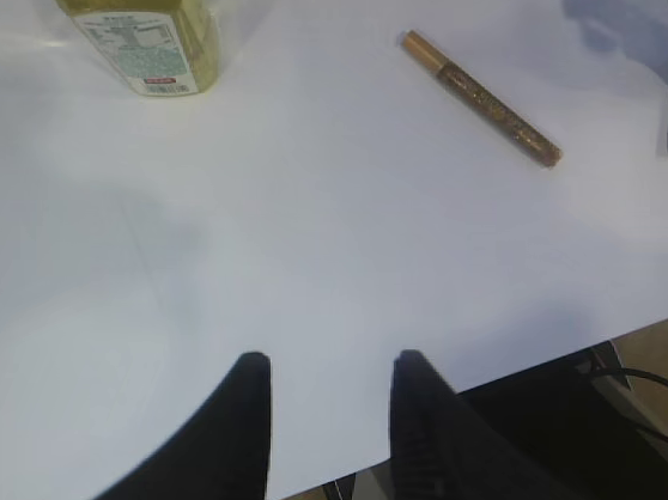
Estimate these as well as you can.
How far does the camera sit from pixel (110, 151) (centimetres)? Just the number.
38.4
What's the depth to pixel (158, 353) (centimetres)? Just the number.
38.2
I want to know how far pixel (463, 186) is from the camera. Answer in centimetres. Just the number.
39.8
